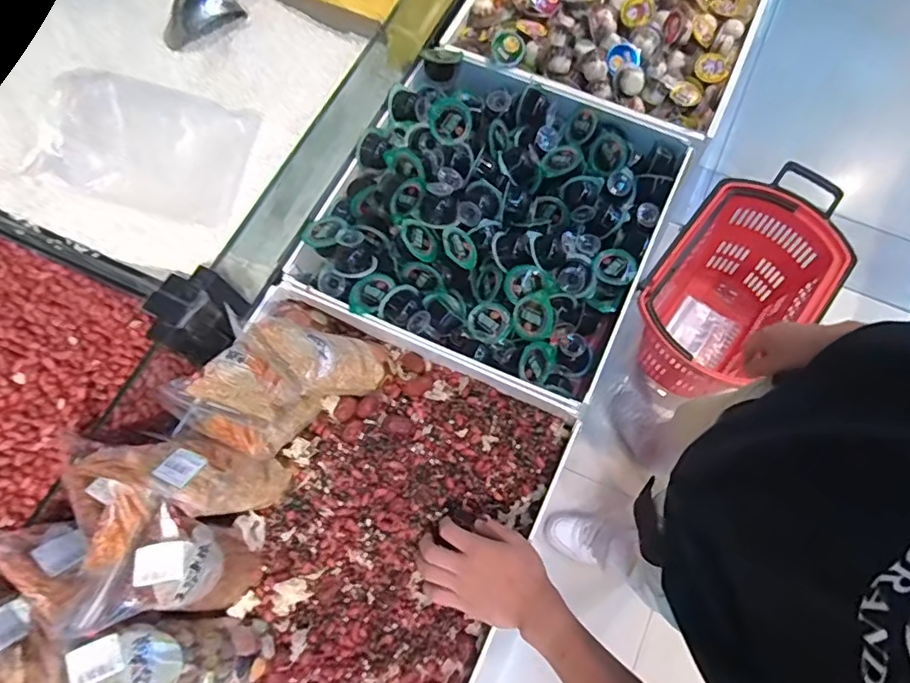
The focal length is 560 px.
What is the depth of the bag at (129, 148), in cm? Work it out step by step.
Endpoints: (44, 113), (242, 177)
Actual span ~ 22.1 cm
Span in pixels = sqrt((242 - 44)**2 + (177 - 113)**2) = 208 px
Depth = focal length * actual span / span in pixels = 560 * 22.1 / 208 = 59.5 cm
